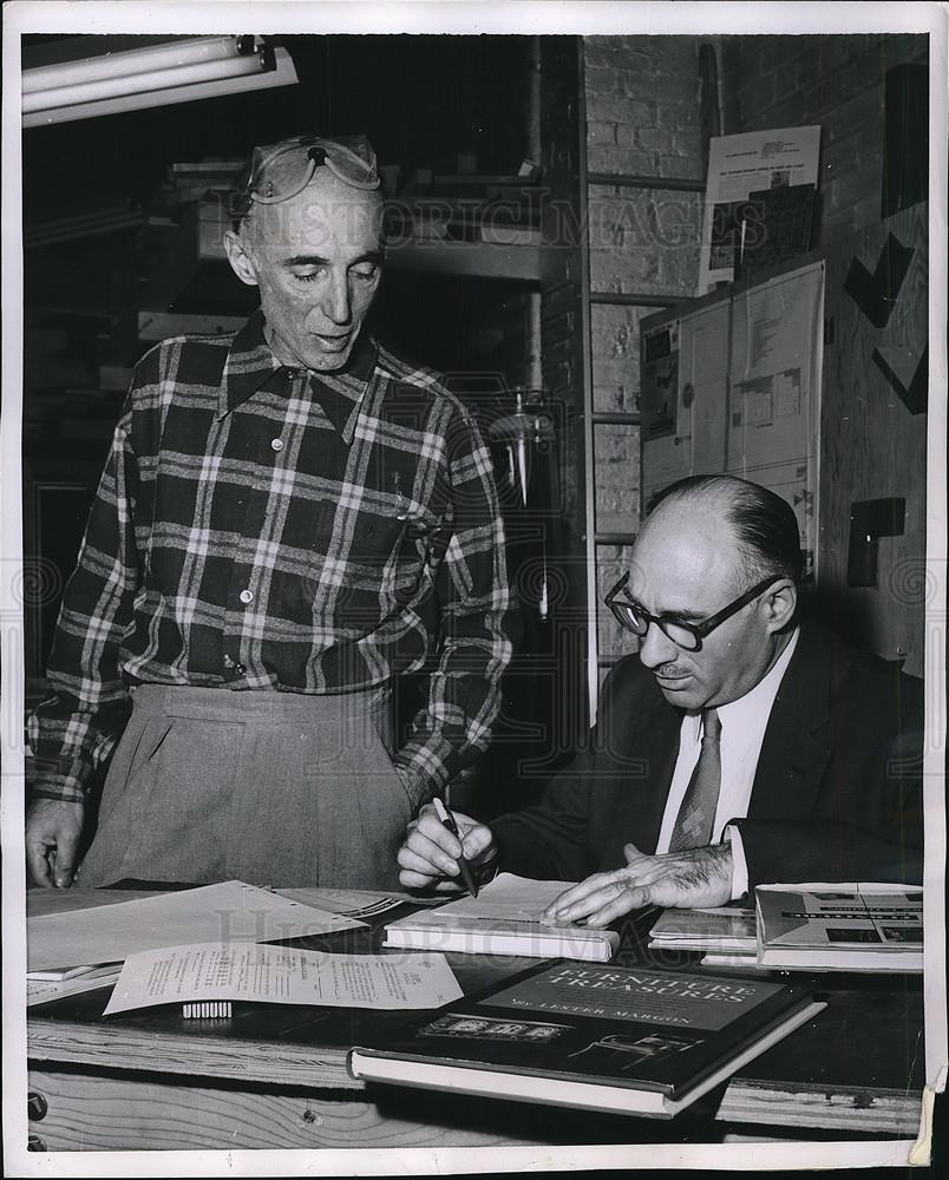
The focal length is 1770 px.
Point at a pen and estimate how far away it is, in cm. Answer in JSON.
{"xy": [455, 832], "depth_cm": 173.2}
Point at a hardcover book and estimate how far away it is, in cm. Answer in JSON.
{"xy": [590, 1037], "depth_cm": 131.6}
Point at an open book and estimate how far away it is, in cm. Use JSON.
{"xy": [503, 925], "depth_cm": 153.4}
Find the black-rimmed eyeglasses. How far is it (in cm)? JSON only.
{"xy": [674, 624], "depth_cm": 190.6}
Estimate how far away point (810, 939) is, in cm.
146.3
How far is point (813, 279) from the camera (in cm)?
215.6
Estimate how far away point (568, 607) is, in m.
2.470
